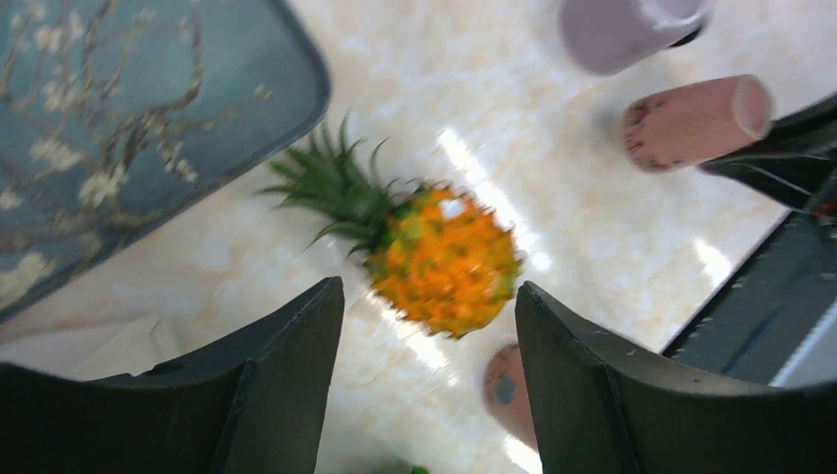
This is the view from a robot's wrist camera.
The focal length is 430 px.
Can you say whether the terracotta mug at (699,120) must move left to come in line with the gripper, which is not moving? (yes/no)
yes
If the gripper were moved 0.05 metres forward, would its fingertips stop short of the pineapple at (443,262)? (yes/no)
yes
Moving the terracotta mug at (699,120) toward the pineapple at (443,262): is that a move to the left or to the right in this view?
left
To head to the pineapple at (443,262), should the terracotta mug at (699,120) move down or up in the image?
down
